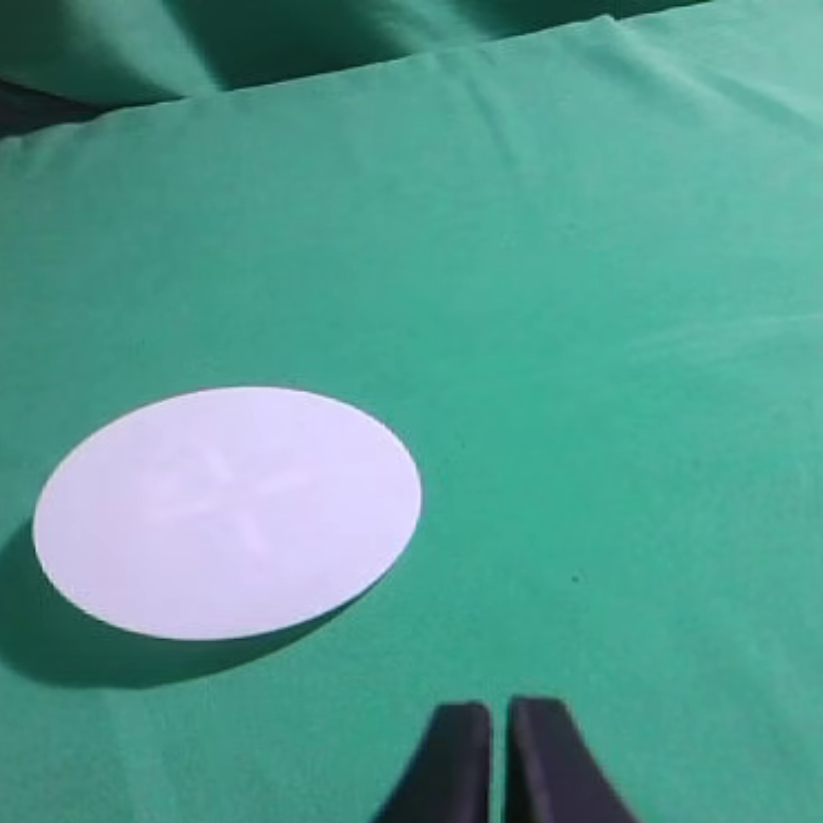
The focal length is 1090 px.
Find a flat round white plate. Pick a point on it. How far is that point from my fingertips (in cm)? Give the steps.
Where the fingertips would meet: pixel (503, 785), depth ≈ 12.0 cm
Flat round white plate: pixel (227, 508), depth ≈ 34.3 cm
Forward = object depth − fingertip depth = 34.3 − 12.0 = 22.3 cm
Right of the fingertips ≈ -8.2 cm
Down from the fingertips ≈ -2.8 cm
Total distance = √(forward² + right² + down²) = √(22.3² + (-8.2)² + (-2.8)²) = 23.9 cm
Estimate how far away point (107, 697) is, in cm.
29.8
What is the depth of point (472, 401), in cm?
38.6
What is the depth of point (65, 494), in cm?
34.8
